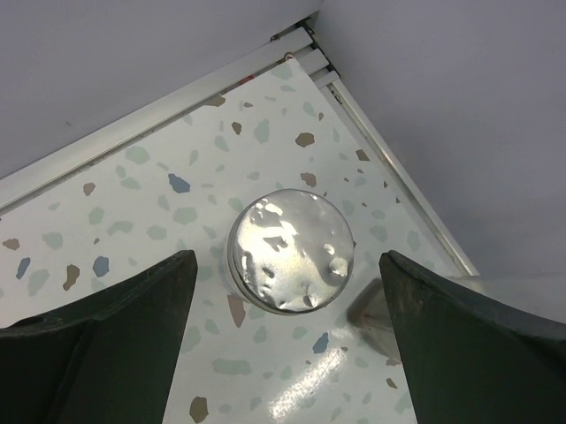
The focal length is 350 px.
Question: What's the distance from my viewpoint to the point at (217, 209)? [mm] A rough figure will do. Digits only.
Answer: 301

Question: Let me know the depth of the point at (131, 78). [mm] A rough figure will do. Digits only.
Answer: 275

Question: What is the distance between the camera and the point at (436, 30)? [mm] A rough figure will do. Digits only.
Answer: 282

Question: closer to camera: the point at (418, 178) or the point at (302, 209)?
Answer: point at (302, 209)

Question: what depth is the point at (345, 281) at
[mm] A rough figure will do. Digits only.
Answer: 160

